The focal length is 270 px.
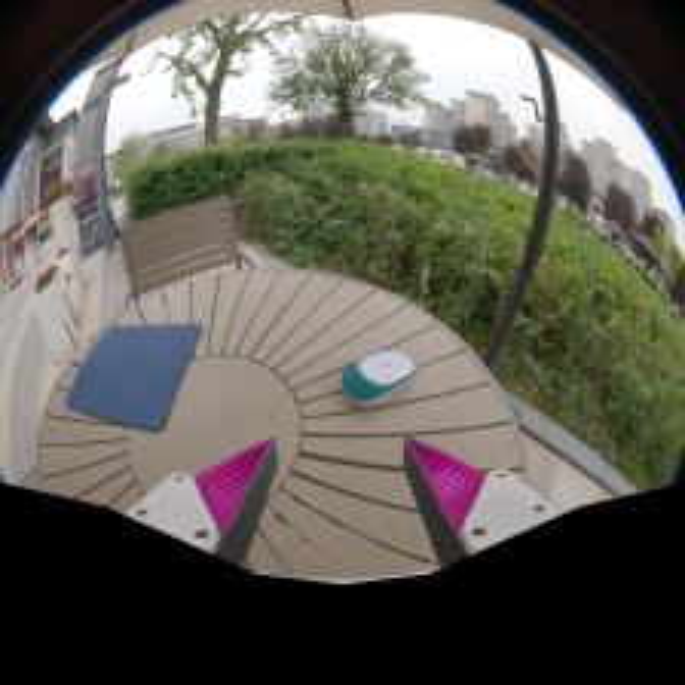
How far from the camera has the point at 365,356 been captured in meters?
0.38

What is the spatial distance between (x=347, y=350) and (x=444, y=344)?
159 mm

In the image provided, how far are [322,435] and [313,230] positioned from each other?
7.008 feet

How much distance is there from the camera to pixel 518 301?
24.96 inches

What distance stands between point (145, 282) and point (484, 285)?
158.0cm

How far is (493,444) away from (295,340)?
312mm

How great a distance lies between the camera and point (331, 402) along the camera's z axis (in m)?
0.32

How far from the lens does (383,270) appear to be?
1712 millimetres

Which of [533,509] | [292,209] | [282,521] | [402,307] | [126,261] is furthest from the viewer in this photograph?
[292,209]

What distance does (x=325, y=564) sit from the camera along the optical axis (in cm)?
17.3

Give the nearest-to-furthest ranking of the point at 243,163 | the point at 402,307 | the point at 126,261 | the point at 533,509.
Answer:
the point at 533,509, the point at 402,307, the point at 126,261, the point at 243,163

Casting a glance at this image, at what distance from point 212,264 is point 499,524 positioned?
42.51 inches

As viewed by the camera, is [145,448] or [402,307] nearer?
[145,448]

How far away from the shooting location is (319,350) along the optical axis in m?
0.38

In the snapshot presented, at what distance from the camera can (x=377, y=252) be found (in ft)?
5.70

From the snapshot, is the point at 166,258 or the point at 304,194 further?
the point at 304,194

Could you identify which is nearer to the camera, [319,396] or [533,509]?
[533,509]

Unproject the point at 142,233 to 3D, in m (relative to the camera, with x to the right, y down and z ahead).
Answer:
(-0.739, -0.395, 0.708)

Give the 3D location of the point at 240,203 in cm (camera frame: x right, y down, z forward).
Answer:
(-111.8, -149.9, 247.6)

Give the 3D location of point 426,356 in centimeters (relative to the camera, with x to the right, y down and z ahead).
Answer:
(12.5, 2.2, 38.6)

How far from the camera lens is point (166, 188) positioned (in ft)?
6.93

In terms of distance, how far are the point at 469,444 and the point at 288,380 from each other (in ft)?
0.79

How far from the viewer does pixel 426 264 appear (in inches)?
60.78
